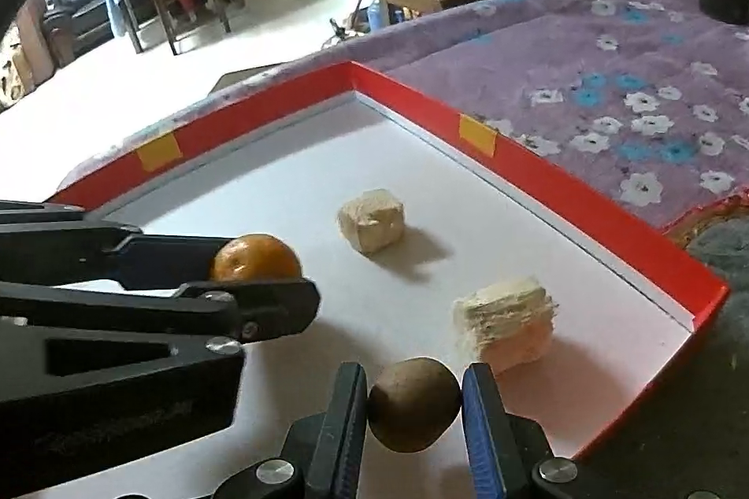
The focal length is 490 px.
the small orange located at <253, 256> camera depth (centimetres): 15.7
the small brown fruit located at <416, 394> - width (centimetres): 2.5
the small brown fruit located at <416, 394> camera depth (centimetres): 11.3
